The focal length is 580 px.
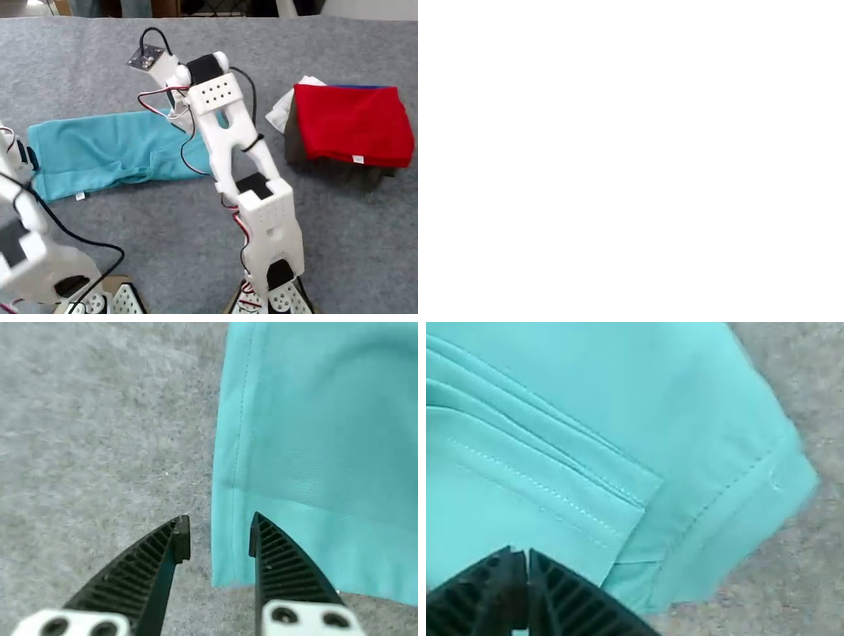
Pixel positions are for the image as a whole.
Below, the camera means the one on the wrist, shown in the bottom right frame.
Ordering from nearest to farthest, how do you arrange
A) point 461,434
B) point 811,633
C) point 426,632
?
1. point 426,632
2. point 461,434
3. point 811,633

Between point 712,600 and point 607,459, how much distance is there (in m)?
0.074

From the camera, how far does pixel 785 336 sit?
0.683 feet

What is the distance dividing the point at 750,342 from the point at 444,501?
118 mm

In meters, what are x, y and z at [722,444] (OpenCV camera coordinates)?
(0.029, -0.011, 0.201)

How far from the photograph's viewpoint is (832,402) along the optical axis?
21.9 cm

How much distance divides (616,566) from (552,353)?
0.252 ft

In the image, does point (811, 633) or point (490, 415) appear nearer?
point (490, 415)

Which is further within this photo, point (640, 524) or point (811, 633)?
point (811, 633)

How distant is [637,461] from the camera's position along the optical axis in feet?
0.679

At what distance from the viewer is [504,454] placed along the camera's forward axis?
0.196 meters

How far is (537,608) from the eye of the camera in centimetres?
11.8

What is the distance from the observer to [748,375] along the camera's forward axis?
20.1 cm

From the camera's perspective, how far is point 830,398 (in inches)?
8.61

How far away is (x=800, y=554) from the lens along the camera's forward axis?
23.6 cm

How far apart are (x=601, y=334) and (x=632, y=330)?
0.41 inches

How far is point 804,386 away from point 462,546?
132 millimetres

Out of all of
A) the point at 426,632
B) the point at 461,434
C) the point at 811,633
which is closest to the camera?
the point at 426,632

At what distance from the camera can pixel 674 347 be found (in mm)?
200

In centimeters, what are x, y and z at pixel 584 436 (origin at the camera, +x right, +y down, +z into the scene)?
(-1.7, -1.4, 20.2)

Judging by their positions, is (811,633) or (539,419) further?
(811,633)

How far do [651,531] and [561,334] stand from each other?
74mm

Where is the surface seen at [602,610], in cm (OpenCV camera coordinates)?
(-0.6, 2.5, 10.9)
